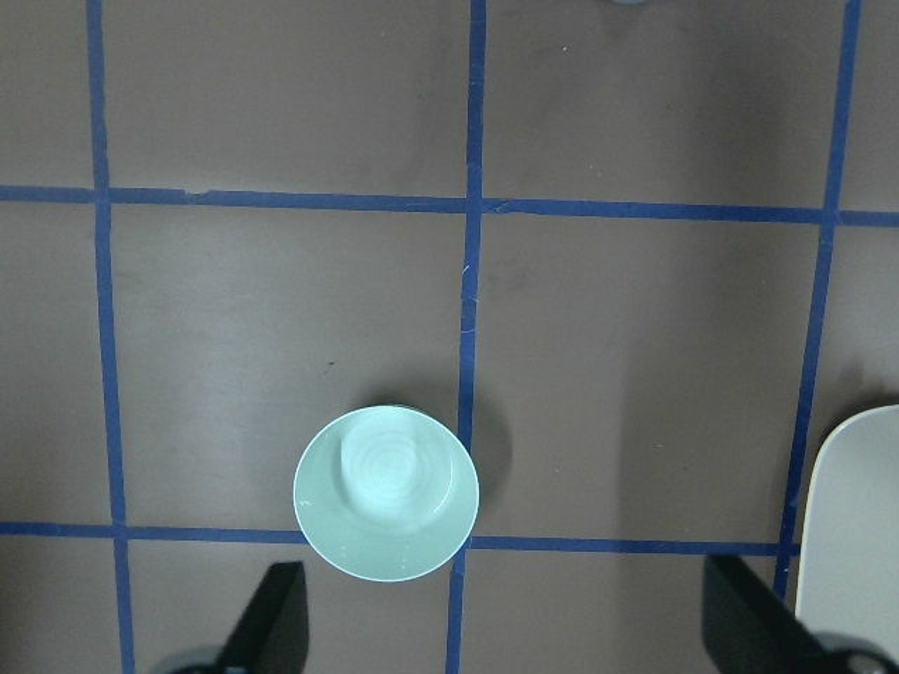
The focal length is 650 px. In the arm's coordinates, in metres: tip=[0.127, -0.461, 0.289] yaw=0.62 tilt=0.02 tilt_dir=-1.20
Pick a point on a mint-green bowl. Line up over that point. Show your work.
Mint-green bowl: pixel (385, 483)
Going straight down, the gripper lands at: (473, 376)
Error right in the image ≈ -0.063 m
Error up in the image ≈ -0.076 m
Image right, in the arm's axes = (cos(yaw), sin(yaw)) = (cos(0.62), sin(0.62)) = (0.814, 0.581)
Image up, in the arm's axes = (-sin(yaw), cos(yaw)) = (-0.581, 0.814)
Move = error right × image right + error up × image up = -0.063 × (0.814, 0.581) + (-0.076) × (-0.581, 0.814) = (-0.007, -0.098) m
Target = tip + move = (0.127, -0.461) + (-0.007, -0.098) = (0.120, -0.559) m
Distance to move = √((-0.007)² + (-0.098)²) = 0.098 m
Lined up before the move (within 0.02 m)? 0.098 ≥ 0.02, so no
